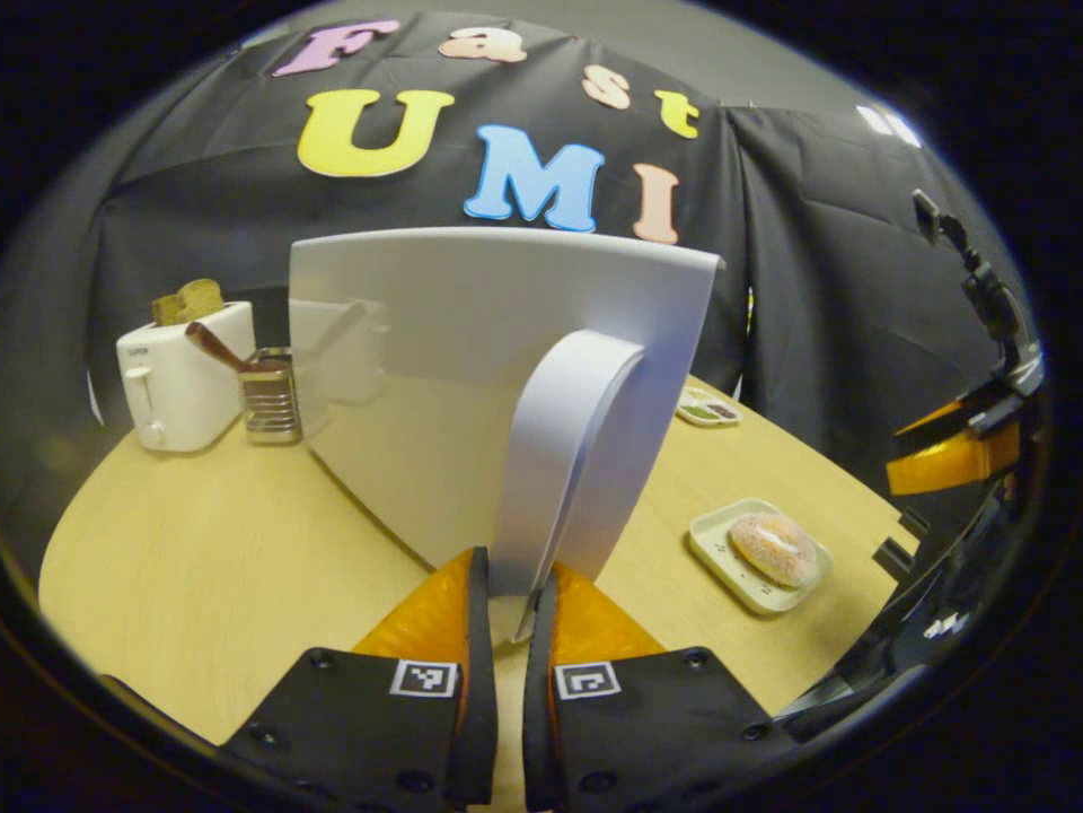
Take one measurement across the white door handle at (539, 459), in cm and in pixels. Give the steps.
Physical size: about 2.1 cm
Edges: (508, 445), (579, 477)
Size in pixels = sqrt((579 - 508)^2 + (477 - 445)^2) = 78 px
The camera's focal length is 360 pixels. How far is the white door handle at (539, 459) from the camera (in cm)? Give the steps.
Depth = focal length * physical size / size in pixels = 360 * 2.1 / 78 = 9.7 cm
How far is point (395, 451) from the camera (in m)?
0.213
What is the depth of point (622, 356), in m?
0.095
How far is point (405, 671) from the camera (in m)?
0.060
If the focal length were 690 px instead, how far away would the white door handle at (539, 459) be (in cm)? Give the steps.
Depth = focal length * physical size / size in pixels = 690 * 2.1 / 78 = 18.6 cm
